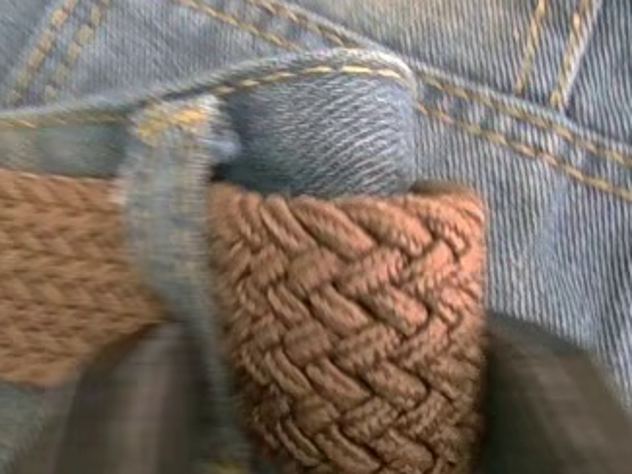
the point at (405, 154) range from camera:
9.8 centimetres
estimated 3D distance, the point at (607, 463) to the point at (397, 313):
2.5 centimetres
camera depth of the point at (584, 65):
12.5 centimetres
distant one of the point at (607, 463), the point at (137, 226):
the point at (137, 226)
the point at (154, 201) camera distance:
9.3 centimetres
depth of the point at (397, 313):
8.0 centimetres
